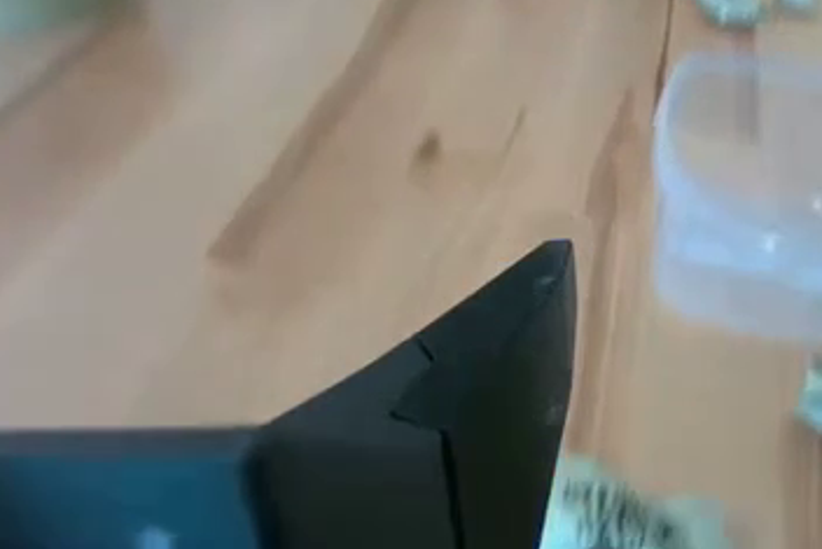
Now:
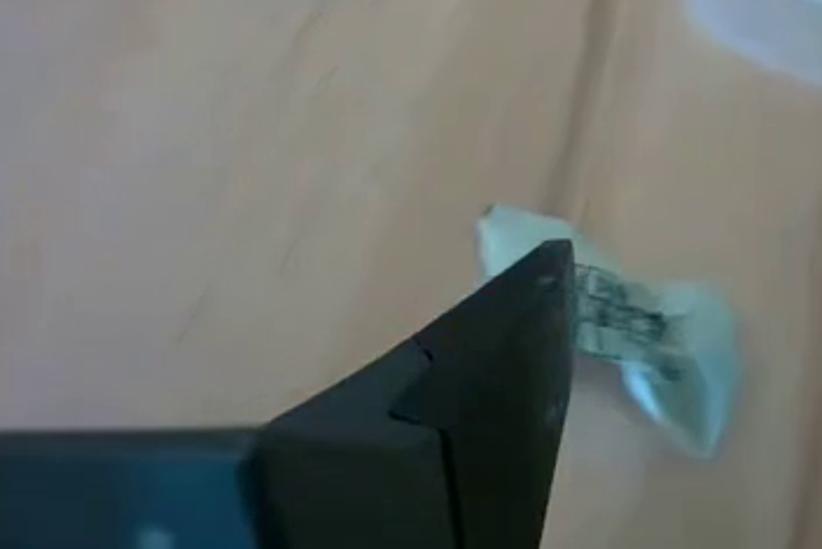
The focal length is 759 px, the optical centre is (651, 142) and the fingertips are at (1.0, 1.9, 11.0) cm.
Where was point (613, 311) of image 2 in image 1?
[629, 522]
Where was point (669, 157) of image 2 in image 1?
[660, 400]
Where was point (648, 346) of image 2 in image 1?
[658, 545]
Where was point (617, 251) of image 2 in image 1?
[629, 473]
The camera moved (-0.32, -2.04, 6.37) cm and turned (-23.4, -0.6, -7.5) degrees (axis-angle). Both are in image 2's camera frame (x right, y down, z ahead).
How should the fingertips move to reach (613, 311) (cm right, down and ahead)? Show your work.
Match in image 1: (629, 522)
Lens distortion: small
Corrected for the turn = (629, 522) rotated by (23.4, 0.6, 7.5) degrees = (614, 180)
Shift in y = 180 - 311 = -131 px
Pixels from centre = 180 - 142 = 38 px
Depth = (focal length × move down - pixels from centre × move ahead) / shift = (759 × (-2.04) - 38 × 6.37) / (-131) = (-1548.36 - 242.06) / (-131) = -1790.42 / (-131) = 13.7 cm
Right of the camera = (x - centre x) × depth / focal length = (613 - 651) × 13.7 / 759 = -0.7 cm
Down from the camera = (y - centre y) × depth / focal length = (311 - 142) × 13.7 / 759 = 3.1 cm
Offset = (right, down, depth) - fingertips = (-0.7, 3.1, 13.7) - (1.0, 1.9, 11.0) = (-1.7, 1.2, 2.7) cm
Between the fingers? no
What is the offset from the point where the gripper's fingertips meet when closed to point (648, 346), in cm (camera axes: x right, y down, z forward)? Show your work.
Match in image 1: (658, 545)
Lens distortion: small
Corrected for the turn = (658, 545) rotated by (23.4, 0.6, 7.5) degrees = (637, 202)
Shift in y = 202 - 346 = -144 px
Pixels from centre = 202 - 142 = 60 px
Depth = (focal length × move down - pixels from centre × move ahead) / shift = (759 × (-2.04) - 60 × 6.37) / (-144) = (-1548.36 - 382.2) / (-144) = -1930.56 / (-144) = 13.4 cm
Right of the camera = (x - centre x) × depth / focal length = (648 - 651) × 13.4 / 759 = -0.1 cm
Down from the camera = (y - centre y) × depth / focal length = (346 - 142) × 13.4 / 759 = 3.6 cm
Offset = (right, down, depth) - fingertips = (-0.1, 3.6, 13.4) - (1.0, 1.9, 11.0) = (-1.1, 1.7, 2.4) cm
Between the fingers? no
